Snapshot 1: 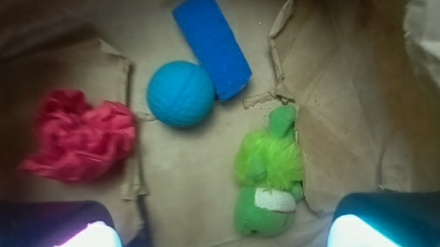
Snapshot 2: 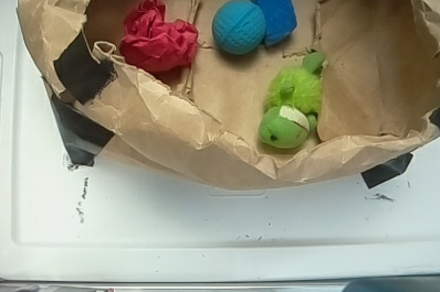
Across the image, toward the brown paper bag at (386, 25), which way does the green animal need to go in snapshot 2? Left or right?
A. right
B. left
A
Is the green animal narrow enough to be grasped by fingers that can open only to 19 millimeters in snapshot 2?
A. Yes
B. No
B
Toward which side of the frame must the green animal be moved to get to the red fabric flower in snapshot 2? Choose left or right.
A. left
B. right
A
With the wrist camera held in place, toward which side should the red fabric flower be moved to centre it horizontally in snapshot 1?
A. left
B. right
B
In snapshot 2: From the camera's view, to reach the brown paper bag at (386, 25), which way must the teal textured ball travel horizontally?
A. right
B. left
A
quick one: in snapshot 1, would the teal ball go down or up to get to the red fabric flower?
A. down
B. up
A
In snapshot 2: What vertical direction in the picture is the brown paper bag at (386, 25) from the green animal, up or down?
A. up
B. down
A
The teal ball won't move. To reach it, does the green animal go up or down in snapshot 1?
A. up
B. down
A
